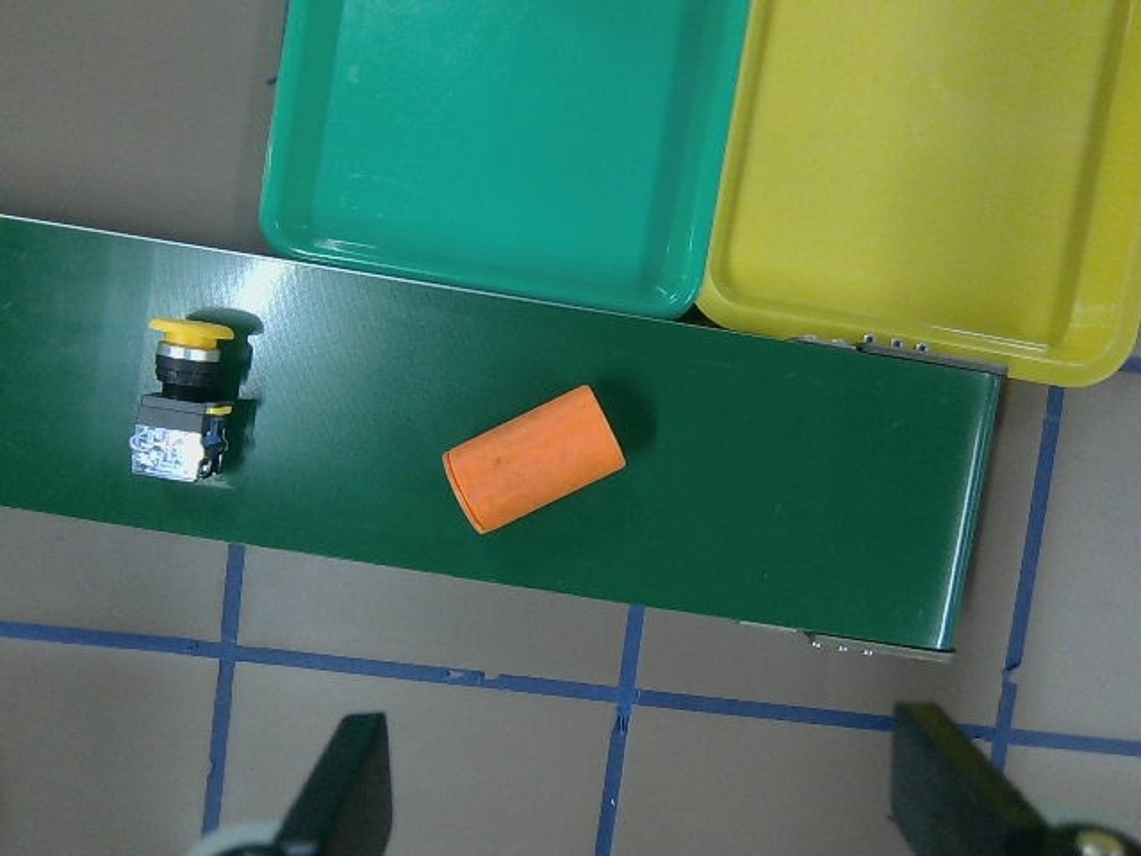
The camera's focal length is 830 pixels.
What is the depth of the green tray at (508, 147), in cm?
46.0
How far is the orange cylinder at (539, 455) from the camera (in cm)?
39.8
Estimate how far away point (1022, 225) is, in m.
0.494
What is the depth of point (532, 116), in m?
0.483
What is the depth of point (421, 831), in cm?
51.5
